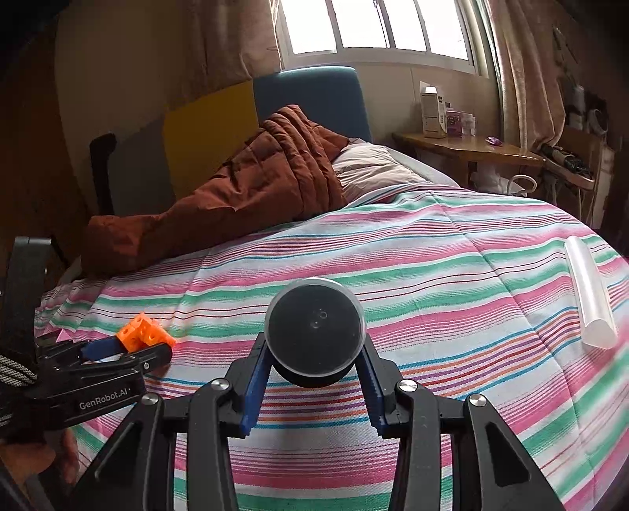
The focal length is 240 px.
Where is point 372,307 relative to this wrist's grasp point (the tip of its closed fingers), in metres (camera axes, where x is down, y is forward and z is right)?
(-0.010, 0.060, 0.047)

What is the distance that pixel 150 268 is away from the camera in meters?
0.304

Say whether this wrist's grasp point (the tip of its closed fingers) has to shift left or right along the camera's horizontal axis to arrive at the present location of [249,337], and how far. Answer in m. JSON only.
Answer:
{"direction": "left", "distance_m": 0.052}

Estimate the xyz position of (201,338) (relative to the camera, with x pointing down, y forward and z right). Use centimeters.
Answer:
(5.5, 19.0, -9.6)

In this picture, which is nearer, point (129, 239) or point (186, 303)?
point (186, 303)

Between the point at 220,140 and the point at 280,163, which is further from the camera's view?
the point at 220,140

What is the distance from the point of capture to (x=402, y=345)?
0.509 feet

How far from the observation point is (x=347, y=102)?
0.668 m

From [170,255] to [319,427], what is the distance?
307 millimetres

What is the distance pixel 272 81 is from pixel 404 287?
2.758ft

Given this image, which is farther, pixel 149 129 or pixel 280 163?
pixel 149 129

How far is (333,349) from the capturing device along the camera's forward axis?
0.091m

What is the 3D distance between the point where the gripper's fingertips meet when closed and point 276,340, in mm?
40

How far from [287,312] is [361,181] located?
365 millimetres

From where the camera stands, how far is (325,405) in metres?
0.132

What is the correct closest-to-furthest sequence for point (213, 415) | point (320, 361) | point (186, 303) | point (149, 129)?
point (213, 415), point (320, 361), point (186, 303), point (149, 129)

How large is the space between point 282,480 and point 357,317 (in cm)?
10.1

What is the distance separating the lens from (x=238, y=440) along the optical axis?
4.63 inches

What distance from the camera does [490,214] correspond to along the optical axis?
27.1cm

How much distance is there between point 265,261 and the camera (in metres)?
0.261

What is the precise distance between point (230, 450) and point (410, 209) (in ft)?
1.084

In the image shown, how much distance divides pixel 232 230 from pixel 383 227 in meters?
0.196

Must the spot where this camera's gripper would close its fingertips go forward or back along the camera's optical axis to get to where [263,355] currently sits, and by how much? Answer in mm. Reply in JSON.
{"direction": "back", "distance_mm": 31}

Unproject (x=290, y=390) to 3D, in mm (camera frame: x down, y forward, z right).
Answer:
(75, 144, -15)

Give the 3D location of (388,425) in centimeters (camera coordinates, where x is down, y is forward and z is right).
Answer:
(4.8, 6.4, 2.4)

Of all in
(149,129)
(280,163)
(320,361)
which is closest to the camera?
(320,361)

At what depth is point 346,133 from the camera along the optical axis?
2.353ft
